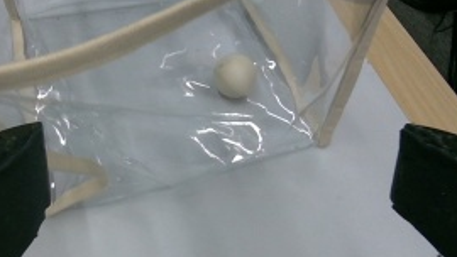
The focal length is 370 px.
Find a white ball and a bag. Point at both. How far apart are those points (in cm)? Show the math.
White ball: pixel (236, 70), depth ≈ 33.5 cm
Bag: pixel (68, 31), depth ≈ 36.5 cm
Offset across the image ≈ 16.8 cm
Depth offset = 36.5 − 33.5 = 3.0 cm
Straight-line distance = √(offset across the image² + depth offset²) = √(16.8² + 3.0²) = 17.1 cm
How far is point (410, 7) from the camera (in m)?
1.407
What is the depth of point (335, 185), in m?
0.313
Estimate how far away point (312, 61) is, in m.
0.375
